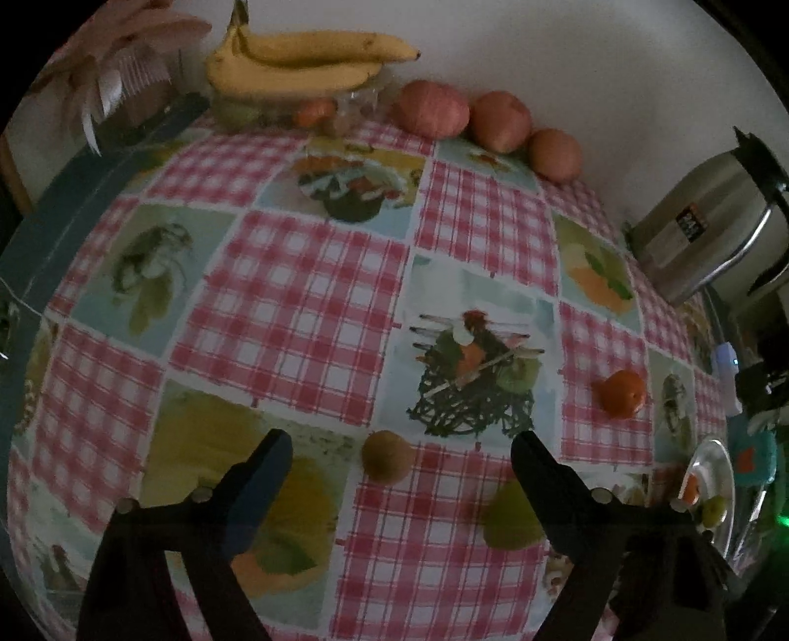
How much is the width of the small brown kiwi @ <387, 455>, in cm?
roughly 2.5 centimeters
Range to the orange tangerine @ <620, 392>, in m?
roughly 0.171 meters
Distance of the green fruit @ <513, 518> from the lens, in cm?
roughly 12.3 centimeters
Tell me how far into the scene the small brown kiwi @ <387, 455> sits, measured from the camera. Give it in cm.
roughly 13.0 centimeters
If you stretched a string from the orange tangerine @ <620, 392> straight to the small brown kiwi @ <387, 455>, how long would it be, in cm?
roughly 16.7 centimeters
